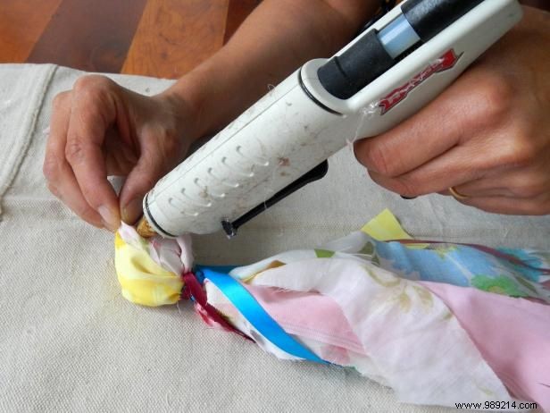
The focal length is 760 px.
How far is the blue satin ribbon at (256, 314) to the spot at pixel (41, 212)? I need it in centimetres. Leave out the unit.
15.1

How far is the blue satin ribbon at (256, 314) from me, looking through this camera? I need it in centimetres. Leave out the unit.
40.5

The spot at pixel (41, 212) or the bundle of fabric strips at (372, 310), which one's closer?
bundle of fabric strips at (372, 310)

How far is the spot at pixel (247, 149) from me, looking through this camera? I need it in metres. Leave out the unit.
0.347

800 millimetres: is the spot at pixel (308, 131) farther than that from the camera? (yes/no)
no

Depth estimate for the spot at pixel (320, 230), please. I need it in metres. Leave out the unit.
0.487

